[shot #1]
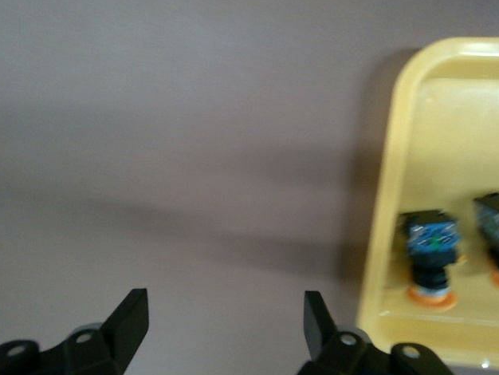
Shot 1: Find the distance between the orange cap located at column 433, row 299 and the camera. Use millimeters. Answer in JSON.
{"estimate_mm": 260}
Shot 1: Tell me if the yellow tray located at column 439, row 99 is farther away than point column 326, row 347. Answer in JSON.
{"estimate": true}
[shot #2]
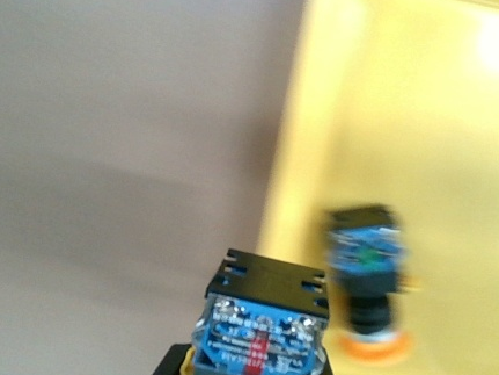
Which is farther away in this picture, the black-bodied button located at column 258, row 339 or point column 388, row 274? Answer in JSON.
{"estimate": "point column 388, row 274"}
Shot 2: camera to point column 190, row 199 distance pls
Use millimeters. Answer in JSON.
{"estimate_mm": 236}
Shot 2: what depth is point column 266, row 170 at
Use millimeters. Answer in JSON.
{"estimate_mm": 228}
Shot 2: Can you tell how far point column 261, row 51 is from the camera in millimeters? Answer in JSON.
{"estimate_mm": 210}
